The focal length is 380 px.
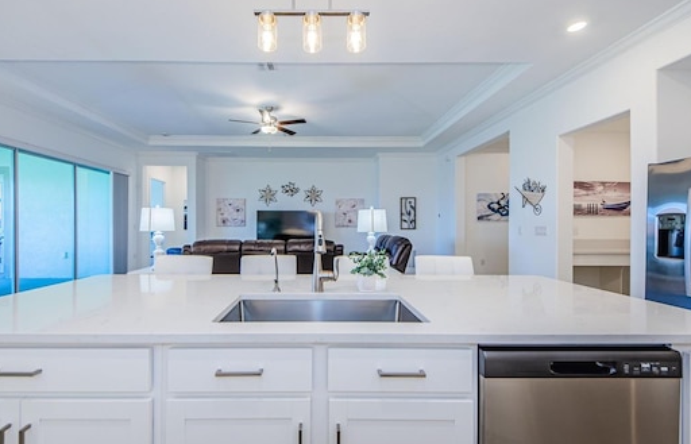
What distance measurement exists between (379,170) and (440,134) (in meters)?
1.96

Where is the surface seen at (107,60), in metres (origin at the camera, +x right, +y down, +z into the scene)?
(-1.94, -1.32, 2.97)

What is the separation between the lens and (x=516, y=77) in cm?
366

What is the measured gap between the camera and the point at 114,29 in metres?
2.52

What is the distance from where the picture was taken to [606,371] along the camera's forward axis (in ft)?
3.88

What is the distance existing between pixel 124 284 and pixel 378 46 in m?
2.38

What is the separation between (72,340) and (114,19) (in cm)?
226

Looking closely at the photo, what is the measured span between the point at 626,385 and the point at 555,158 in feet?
10.2

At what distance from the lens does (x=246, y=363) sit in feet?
3.74

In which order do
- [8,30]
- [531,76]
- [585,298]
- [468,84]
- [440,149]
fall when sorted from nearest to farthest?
[585,298] < [8,30] < [531,76] < [468,84] < [440,149]

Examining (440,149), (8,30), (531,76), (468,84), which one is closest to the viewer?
(8,30)

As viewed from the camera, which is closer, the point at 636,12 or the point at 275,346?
the point at 275,346

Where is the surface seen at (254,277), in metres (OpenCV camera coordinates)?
(-0.56, 0.34, 2.27)

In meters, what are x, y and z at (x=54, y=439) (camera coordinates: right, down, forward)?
(-0.88, 0.66, 1.08)

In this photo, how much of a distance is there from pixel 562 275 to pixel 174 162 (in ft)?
22.1

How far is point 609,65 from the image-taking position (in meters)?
3.21

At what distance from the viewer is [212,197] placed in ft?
26.6

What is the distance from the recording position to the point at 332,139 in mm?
6894

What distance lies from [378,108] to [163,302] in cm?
427

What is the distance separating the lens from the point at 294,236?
8.07m

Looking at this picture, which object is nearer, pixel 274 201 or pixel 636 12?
pixel 636 12

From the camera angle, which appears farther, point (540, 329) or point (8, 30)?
point (8, 30)

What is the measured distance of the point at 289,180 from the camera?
8.32 m
